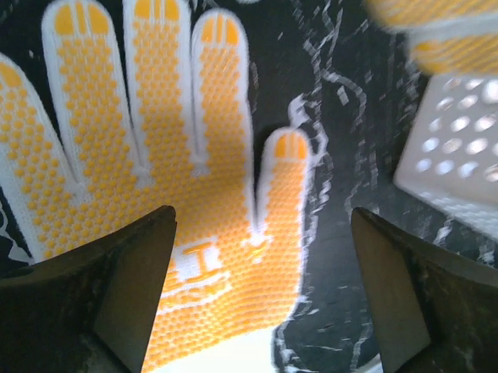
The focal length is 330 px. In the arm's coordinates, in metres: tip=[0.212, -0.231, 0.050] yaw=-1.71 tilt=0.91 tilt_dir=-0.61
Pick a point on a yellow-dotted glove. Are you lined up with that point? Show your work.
Yellow-dotted glove: pixel (178, 150)
Where the gripper would land if lowered vertically: (233, 203)
Error right in the image ≈ -0.028 m
Error up in the image ≈ 0.027 m
Image right, in the arm's axes = (cos(yaw), sin(yaw)) = (cos(-1.71), sin(-1.71)) = (-0.139, -0.990)
Image up, in the arm's axes = (-sin(yaw), cos(yaw)) = (0.990, -0.139)
Move = error right * image right + error up * image up = -0.028 * (-0.139, -0.990) + 0.027 * (0.990, -0.139) = (0.031, 0.024) m
Target = tip + move = (0.212, -0.231) + (0.031, 0.024) = (0.243, -0.207) m
Length of the move = sqrt(0.031^2 + 0.024^2) = 0.039 m
Lined up (within 0.02 m)? 0.039 >= 0.02, so no
